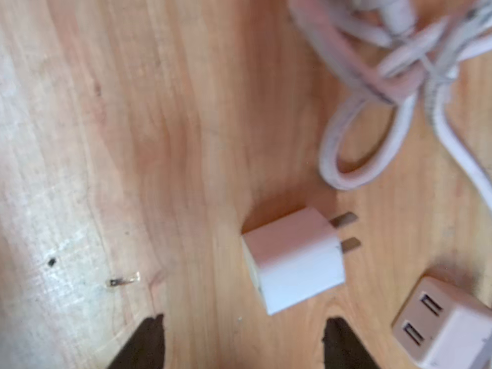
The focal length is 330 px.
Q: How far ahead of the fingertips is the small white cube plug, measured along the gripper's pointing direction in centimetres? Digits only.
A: 3
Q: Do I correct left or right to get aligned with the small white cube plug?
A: right
